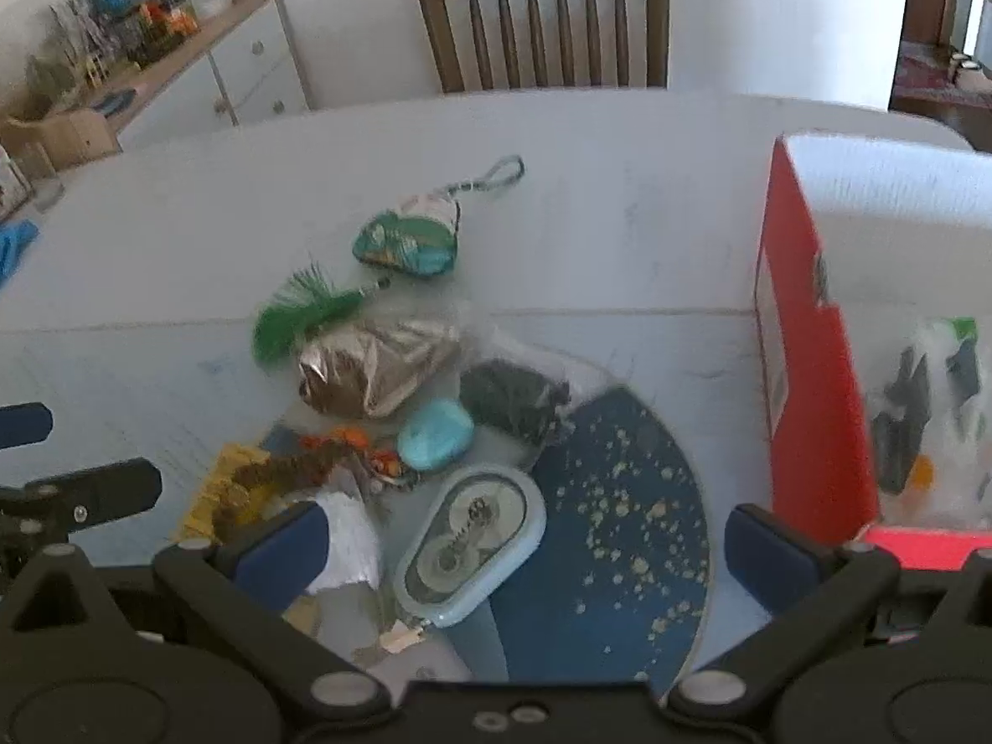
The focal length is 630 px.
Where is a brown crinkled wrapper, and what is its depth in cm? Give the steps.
Location: (359, 369)
Edges: (301, 368), (439, 368)
Span in the image = 439 - 301 = 138 px
Physical span ~ 7.2 cm
Depth = focal length * physical span / span in the image = 630 * 7.2 / 138 = 32.9 cm
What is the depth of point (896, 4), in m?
0.975
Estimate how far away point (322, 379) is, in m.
0.305
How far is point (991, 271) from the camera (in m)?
0.307
